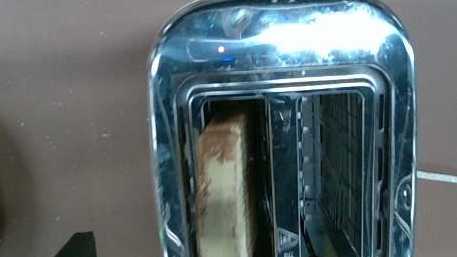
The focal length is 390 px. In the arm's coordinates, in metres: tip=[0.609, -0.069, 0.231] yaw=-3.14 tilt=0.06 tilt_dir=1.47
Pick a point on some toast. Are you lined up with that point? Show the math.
Toast: at (226, 215)
Spot straight below the gripper: (213, 216)
Error right in the image ≈ 0.006 m
Error up in the image ≈ 0.000 m
Image right, in the arm's axes = (cos(yaw), sin(yaw)) = (cos(-3.14), sin(-3.14)) = (-1.000, -0.002)
Image up, in the arm's axes = (-sin(yaw), cos(yaw)) = (0.002, -1.000)
Move = error right · image right + error up · image up = 0.006 · (-1.000, -0.002) + 0.000 · (0.002, -1.000) = (-0.006, 0.000) m
Goal = tip + move = (0.609, -0.069) + (-0.006, 0.000) = (0.603, -0.069) m
Distance to move = √((-0.006)² + 0.000²) = 0.006 m
Lined up (within 0.02 m)? 0.006 < 0.02, so yes
